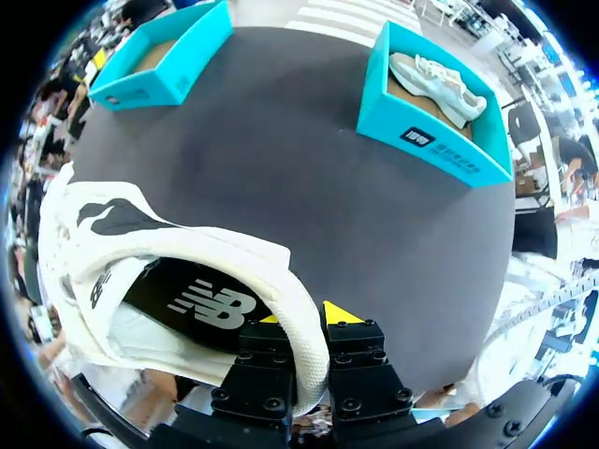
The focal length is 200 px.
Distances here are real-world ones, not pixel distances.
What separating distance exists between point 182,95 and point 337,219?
0.457 metres

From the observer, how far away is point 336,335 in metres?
0.078

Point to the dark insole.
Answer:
(188, 299)

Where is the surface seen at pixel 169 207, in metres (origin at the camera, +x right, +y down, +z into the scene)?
(-0.293, -0.047, 0.325)

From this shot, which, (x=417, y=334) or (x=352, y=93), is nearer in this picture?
(x=352, y=93)

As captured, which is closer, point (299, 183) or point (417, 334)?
point (299, 183)

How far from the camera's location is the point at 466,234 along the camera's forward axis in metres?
0.396

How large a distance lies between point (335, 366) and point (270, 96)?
1.460ft

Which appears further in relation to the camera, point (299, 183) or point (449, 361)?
point (449, 361)

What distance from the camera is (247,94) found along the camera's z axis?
33.4cm

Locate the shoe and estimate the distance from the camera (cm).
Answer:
[169,253], 7.0 cm

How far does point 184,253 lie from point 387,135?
38.1 centimetres

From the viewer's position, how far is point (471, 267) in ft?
1.317

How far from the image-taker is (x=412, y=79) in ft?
1.046

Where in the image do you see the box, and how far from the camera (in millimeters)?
(435, 112), 378 millimeters

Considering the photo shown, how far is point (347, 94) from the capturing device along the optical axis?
357mm

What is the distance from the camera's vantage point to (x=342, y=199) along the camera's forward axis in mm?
361

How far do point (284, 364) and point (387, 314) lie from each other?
37.7 cm

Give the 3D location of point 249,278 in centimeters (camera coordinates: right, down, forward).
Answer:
(-2.5, 1.9, 7.3)

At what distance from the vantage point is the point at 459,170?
0.349 m
